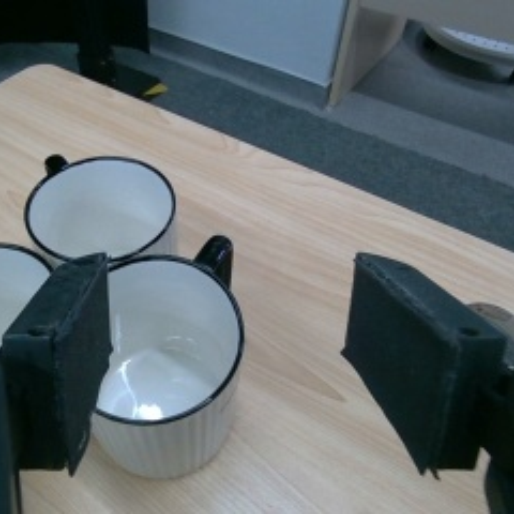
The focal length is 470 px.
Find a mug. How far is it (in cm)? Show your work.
Position in the image: (163, 288)
Edges: (157, 475), (182, 261)
Size in the image = sqrt((182 - 157)^2 + (475 - 261)^2) = 215 px
Real size: about 11.5 cm
Depth = focal length * real size / size in the image = 470 * 11.5 / 215 = 25.1 cm
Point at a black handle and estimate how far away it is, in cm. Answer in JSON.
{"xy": [217, 253], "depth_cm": 26.2}
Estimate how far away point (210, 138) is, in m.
0.47
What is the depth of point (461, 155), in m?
1.35
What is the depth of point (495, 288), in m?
0.34
